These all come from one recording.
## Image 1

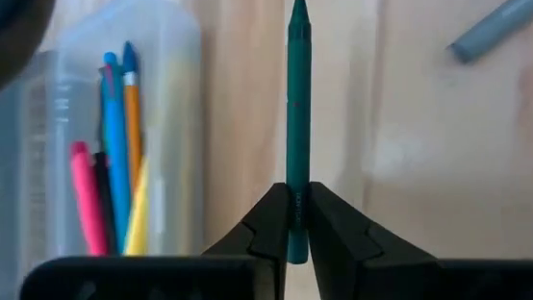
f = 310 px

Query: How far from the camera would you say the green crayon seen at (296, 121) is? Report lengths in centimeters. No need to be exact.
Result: 10 centimeters
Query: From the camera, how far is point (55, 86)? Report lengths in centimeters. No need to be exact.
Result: 21 centimeters
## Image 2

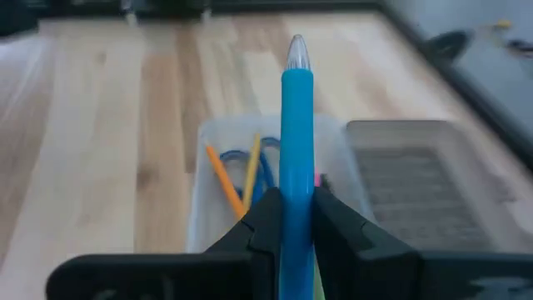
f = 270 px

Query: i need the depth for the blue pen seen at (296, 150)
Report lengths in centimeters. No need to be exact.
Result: 10 centimeters
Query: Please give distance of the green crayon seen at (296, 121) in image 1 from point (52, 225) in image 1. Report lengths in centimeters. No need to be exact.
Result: 22 centimeters
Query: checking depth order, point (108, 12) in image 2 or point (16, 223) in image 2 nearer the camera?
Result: Point (16, 223) in image 2
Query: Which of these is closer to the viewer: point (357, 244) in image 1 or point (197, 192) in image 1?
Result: Point (357, 244) in image 1
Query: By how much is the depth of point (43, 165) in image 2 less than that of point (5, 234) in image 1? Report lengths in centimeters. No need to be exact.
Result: 9 centimeters
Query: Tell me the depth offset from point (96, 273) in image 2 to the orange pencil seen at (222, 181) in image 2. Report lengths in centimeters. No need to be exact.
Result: 18 centimeters
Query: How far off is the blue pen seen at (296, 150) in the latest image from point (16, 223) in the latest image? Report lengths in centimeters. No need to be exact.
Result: 24 centimeters
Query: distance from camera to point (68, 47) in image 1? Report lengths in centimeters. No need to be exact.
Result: 22 centimeters
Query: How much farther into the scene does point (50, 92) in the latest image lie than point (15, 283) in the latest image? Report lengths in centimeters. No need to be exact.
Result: 11 centimeters
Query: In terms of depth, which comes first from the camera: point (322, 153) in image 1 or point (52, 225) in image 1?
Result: Point (322, 153) in image 1
